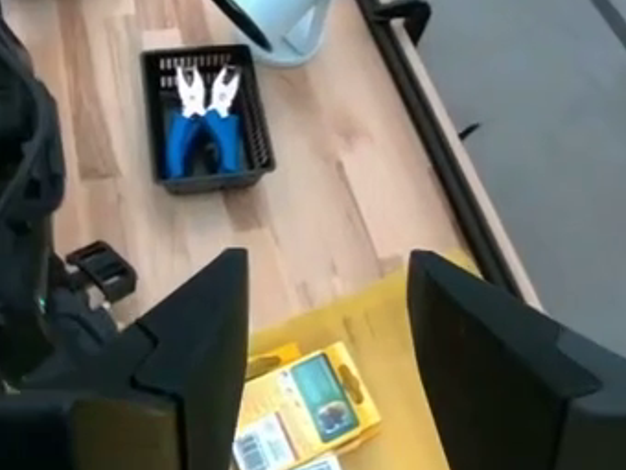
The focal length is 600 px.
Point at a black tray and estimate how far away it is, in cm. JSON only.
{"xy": [208, 58], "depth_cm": 62.6}
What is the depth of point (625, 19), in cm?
210.1
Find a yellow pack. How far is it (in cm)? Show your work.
Pixel: (312, 417)
Edges: (273, 370), (316, 458)
Apparent size = √((316 − 273)² + (458 − 370)²) = 98 px
Actual size ≈ 7.1 cm
Distance = focal length × actual size ÷ apparent size = 600 × 7.1 ÷ 98 = 43.5 cm
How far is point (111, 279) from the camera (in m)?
0.485
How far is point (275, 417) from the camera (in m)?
0.460
